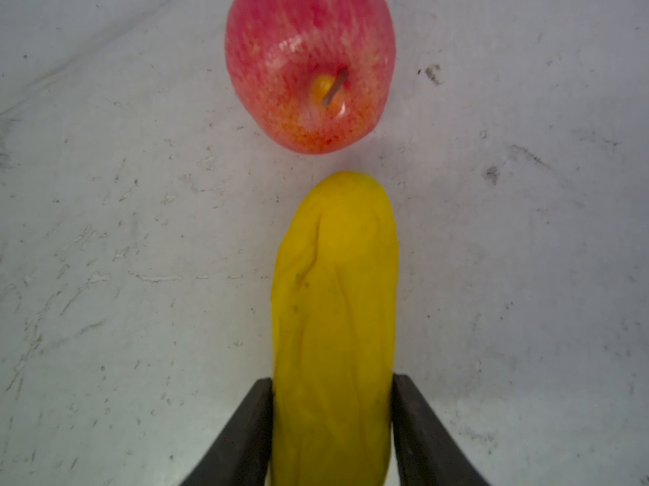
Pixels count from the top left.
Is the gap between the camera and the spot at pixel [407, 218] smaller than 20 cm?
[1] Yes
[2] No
[1] Yes

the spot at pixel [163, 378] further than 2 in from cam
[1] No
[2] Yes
[2] Yes

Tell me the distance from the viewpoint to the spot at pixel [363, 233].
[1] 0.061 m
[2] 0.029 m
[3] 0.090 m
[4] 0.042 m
[3] 0.090 m

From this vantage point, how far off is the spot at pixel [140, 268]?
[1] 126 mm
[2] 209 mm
[1] 126 mm

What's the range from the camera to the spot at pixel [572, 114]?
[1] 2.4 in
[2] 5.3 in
[2] 5.3 in

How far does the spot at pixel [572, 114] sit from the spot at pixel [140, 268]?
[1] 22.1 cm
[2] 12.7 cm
[1] 22.1 cm

